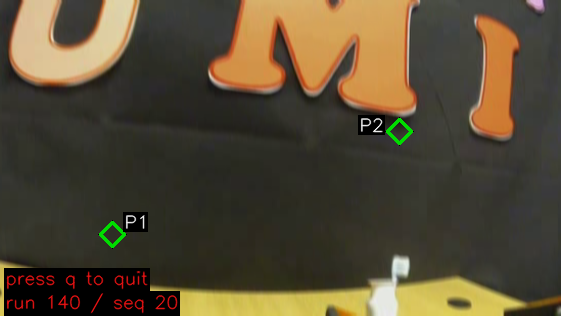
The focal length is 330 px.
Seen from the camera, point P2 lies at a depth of 612 millimetres.
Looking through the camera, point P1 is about 513 millimetres away.
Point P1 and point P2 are 580 millimetres apart.
